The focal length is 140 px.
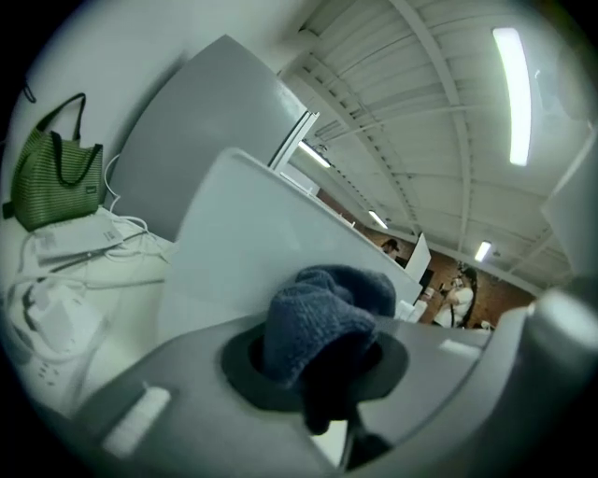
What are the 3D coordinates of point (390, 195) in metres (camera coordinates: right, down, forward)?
(2.211, -1.121, 3.267)

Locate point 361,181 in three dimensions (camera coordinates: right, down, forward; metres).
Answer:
(1.489, -1.521, 3.461)

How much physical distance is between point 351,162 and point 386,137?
3.995 feet

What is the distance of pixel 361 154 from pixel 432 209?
211.8 centimetres

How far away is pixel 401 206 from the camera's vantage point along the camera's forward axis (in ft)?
10.33

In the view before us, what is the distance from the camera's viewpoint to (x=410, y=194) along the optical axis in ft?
8.87

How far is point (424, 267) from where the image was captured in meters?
2.01

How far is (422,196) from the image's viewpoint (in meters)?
2.48

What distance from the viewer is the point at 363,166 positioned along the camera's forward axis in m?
2.82

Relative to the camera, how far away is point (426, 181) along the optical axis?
2036mm

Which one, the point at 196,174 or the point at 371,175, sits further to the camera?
the point at 371,175

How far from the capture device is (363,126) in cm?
179.1

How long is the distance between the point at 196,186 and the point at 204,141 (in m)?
0.15

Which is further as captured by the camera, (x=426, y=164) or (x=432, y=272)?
(x=432, y=272)

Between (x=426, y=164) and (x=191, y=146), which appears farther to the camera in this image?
(x=426, y=164)

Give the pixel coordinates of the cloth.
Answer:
(323,313)

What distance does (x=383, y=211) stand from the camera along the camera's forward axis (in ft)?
13.72

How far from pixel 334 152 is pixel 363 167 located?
2.432 ft
